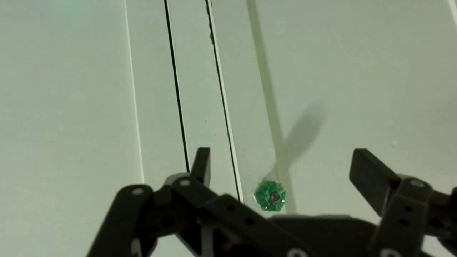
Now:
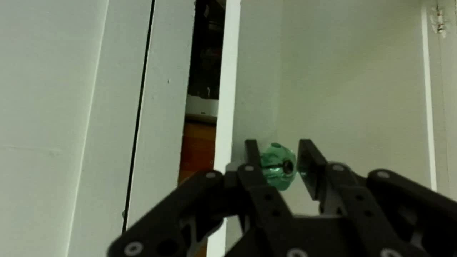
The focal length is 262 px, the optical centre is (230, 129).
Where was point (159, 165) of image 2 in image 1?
hidden
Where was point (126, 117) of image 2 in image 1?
[177, 167]
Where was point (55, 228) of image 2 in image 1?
out of view
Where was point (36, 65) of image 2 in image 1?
[87, 141]
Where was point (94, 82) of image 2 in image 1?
[140, 142]
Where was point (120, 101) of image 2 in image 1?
[168, 153]
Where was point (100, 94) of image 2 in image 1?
[149, 152]
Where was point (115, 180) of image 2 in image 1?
hidden
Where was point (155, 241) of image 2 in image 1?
on the gripper
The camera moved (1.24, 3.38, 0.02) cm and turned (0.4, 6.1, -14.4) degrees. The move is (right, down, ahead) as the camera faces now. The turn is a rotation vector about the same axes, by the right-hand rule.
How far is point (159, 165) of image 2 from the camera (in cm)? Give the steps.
Match in image 1: hidden, so can't triangulate
Depth by eye ≈ 25.9 cm
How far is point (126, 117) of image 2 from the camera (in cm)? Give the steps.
Match in image 1: (177, 167)
Lens distortion: small
Without the rotation = (177, 167) rotated by (-0.4, -6.1, 14.4) degrees = (139, 152)
Shift in y = 152 - 117 = 35 px
Pixels from centre = 152 - 129 = 23 px
Depth = (focal length * move down - pixels from centre * move ahead) / shift = (262 * 3.38 - 23 * 0.02) / 35 = (885.56 - 0.46) / 35 = 885.1 / 35 = 25.3 cm
